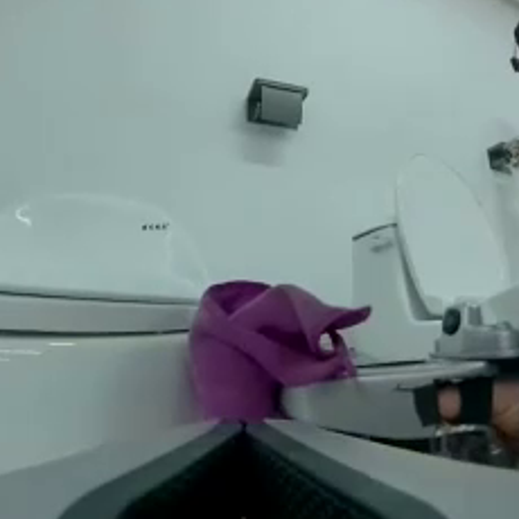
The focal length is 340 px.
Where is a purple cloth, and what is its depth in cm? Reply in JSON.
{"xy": [256, 339], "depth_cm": 16.6}
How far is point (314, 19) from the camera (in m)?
1.19
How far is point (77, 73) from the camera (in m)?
0.94
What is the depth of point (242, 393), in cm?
16.8
